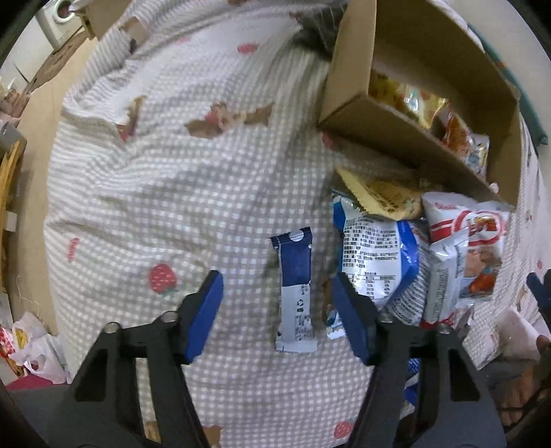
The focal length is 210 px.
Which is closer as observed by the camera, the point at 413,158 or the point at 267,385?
the point at 267,385

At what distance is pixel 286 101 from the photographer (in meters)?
0.17

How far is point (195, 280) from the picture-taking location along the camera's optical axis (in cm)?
13.8

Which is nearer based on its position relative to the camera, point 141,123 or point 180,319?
point 180,319

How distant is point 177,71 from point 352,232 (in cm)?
22.7

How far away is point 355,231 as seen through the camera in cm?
13.9

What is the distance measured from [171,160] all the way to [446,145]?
306 mm

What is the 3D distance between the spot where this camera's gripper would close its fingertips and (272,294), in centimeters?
2.1

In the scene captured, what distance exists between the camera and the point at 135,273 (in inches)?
5.05

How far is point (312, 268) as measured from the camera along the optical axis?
0.15 metres

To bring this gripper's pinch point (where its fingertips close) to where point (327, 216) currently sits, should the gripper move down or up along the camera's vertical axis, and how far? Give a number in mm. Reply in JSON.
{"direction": "up", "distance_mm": 38}

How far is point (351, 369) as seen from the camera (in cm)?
14.4

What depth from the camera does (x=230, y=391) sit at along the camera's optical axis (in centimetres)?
12.3

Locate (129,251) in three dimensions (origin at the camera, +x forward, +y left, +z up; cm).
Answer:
(13.1, 11.0, -2.3)

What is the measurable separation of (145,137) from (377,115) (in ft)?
0.61

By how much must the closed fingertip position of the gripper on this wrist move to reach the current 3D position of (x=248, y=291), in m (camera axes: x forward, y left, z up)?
(0.012, 0.019, -0.014)

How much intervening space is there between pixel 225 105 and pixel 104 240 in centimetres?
15.4

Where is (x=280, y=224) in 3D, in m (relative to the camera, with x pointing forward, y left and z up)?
(0.152, -0.003, -0.002)

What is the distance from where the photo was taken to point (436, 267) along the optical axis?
0.378 feet

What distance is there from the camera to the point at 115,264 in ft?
0.41

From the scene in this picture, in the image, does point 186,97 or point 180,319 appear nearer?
point 180,319

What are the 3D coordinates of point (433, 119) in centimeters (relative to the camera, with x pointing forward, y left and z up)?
(14.8, -15.4, 10.0)

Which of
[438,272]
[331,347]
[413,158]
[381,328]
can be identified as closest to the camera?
[381,328]

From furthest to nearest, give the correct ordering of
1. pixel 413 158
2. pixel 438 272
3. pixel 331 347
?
pixel 413 158, pixel 331 347, pixel 438 272

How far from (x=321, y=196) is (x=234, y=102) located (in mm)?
116

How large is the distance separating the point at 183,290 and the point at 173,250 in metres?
0.03

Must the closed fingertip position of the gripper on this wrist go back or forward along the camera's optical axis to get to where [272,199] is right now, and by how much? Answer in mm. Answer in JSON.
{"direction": "forward", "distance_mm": 22}
